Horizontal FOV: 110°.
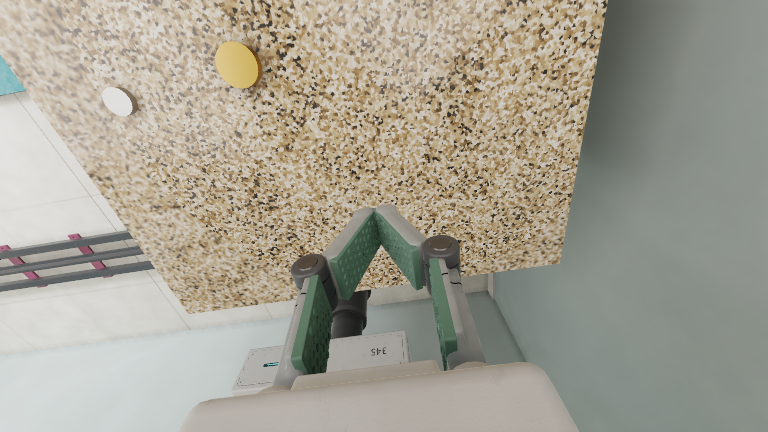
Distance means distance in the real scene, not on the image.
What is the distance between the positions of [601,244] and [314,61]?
80.1 centimetres

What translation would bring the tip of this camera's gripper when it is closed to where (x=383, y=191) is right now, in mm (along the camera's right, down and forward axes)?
(3, -49, 284)

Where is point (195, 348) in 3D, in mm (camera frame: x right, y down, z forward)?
(-1229, 864, 1762)

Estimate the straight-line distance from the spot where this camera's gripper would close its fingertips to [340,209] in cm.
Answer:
30.6

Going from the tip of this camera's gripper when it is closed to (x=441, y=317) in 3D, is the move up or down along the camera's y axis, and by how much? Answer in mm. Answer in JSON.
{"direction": "down", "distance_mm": 23}

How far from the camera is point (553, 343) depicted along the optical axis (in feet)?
3.431

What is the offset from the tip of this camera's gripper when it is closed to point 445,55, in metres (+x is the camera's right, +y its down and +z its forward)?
(0.084, -0.218, 0.194)

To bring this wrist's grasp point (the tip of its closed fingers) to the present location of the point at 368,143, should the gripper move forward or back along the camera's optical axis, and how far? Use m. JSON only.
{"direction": "forward", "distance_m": 0.246}

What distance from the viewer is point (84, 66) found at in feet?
1.150

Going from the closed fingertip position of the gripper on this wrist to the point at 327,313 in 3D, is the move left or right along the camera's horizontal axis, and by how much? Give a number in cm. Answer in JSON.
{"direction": "left", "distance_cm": 2.0}

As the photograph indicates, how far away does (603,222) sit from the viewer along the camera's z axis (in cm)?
69.0

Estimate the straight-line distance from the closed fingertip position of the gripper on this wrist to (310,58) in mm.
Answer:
302

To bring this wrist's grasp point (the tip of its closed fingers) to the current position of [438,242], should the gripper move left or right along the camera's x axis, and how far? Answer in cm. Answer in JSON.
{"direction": "right", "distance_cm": 2.7}

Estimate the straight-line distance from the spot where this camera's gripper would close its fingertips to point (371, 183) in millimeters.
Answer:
284

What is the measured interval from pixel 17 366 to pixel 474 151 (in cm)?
327.0

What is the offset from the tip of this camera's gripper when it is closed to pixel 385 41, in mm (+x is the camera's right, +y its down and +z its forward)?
(5, -230, 185)

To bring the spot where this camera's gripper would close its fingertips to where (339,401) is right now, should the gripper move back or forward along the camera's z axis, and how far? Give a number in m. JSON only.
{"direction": "back", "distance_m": 0.104}

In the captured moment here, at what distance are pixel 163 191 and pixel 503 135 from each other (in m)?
0.540

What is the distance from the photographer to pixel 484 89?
1.221ft

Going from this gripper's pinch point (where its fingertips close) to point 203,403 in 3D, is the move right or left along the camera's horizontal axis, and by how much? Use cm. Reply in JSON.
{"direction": "left", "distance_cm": 3.5}
